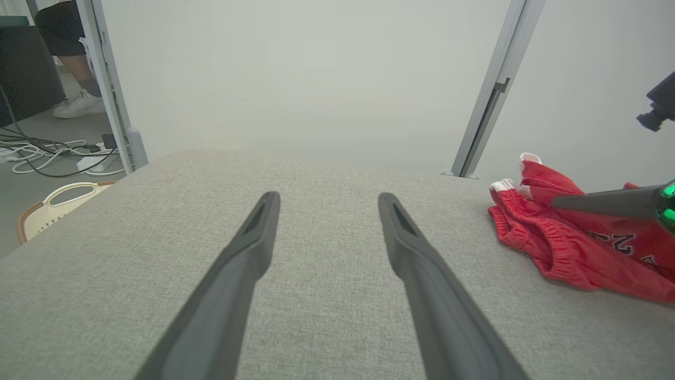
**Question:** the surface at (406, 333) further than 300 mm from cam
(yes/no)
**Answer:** no

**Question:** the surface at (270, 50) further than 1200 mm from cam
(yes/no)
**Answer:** no

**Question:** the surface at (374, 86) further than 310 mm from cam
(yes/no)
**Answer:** yes

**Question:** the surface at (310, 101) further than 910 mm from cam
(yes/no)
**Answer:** no

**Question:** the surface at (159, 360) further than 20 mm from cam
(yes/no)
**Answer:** yes

